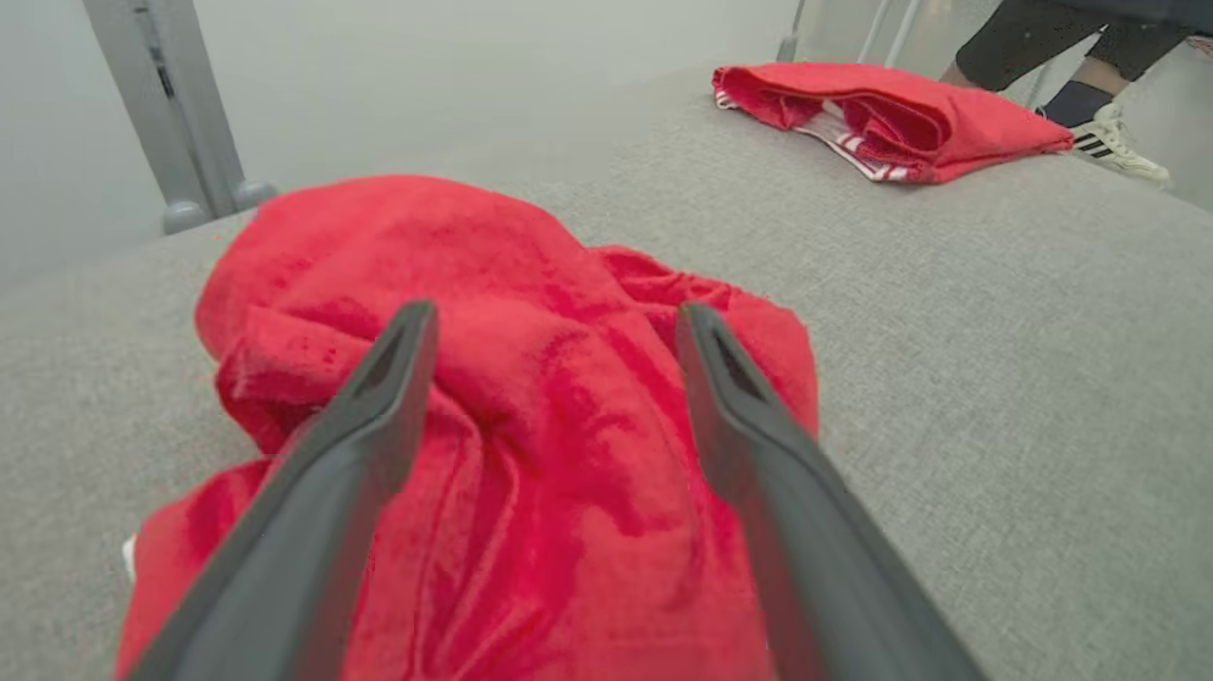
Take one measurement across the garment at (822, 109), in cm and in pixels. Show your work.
Actual size ≈ 21.9 cm
Edges: (713, 83), (1018, 158)
Size in pixels = √((1018 − 713)² + (158 − 83)²) = 314 px
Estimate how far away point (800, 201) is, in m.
0.35
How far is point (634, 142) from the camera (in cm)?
41.4
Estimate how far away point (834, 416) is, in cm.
22.2
